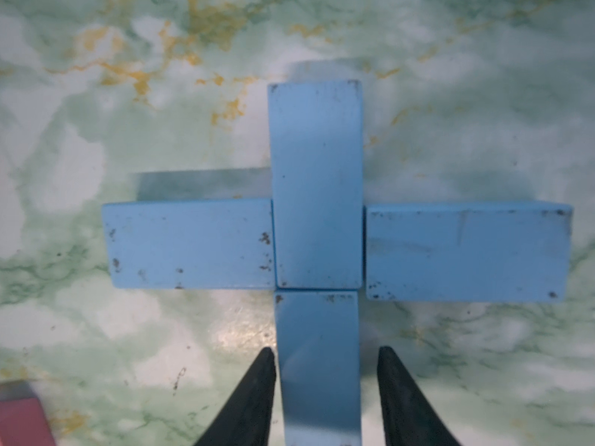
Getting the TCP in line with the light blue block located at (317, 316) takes 1 millimetre to the left and 23 millimetres up.
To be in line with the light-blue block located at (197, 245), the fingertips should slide 43 millimetres to the left.
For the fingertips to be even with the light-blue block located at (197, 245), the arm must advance 11 millimetres.
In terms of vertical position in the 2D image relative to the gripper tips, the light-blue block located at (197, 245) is further up.
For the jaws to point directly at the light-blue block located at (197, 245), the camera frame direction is up.
